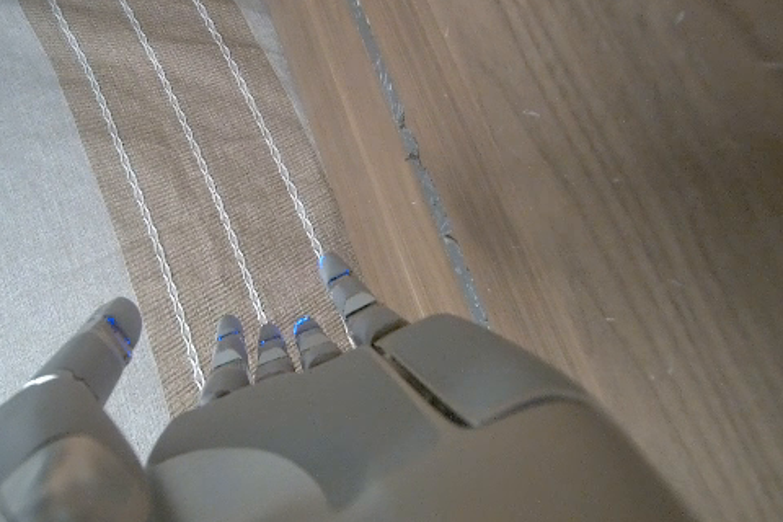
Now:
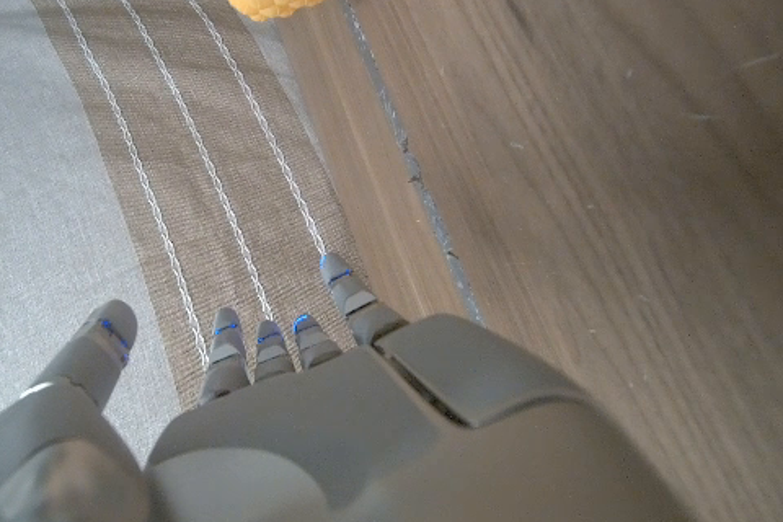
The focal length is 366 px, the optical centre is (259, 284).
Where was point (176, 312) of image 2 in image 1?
[160, 299]
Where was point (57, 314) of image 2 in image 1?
[34, 301]
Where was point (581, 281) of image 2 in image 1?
[600, 264]
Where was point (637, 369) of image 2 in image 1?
[660, 361]
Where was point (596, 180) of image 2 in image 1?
[626, 148]
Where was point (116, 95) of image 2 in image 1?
[94, 69]
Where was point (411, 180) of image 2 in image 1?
[408, 158]
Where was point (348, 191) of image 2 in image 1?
[338, 173]
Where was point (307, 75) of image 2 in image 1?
[296, 50]
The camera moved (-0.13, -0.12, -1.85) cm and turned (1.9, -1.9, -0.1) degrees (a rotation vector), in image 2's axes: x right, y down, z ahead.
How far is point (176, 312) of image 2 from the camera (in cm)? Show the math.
Same point in image 1: (160, 299)
Lens distortion: small
Corrected for the turn = (160, 299) rotated by (-1.9, 1.9, 0.1) degrees = (173, 311)
Parallax in x = 173 - 176 = -3 px, too small to triangulate
Depth ≈ 52.6 cm
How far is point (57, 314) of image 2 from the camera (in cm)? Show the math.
Same point in image 1: (34, 301)
Lens distortion: small
Corrected for the turn = (34, 301) rotated by (-1.9, 1.9, 0.1) degrees = (50, 312)
Parallax in x = 50 - 57 = -7 px, too small to triangulate
Depth ≈ 55.2 cm
